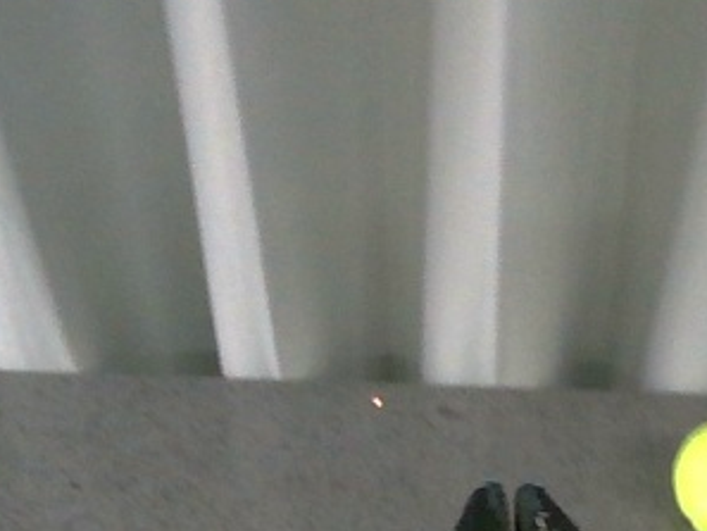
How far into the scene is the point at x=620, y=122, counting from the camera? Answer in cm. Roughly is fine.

51 centimeters

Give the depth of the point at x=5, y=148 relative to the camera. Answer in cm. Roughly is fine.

54 centimeters

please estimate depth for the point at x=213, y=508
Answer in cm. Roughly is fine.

53 centimeters

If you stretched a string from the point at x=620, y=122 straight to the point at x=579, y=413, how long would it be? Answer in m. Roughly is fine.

0.19 meters

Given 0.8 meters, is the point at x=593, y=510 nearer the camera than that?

yes

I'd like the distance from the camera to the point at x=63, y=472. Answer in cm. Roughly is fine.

55 centimeters

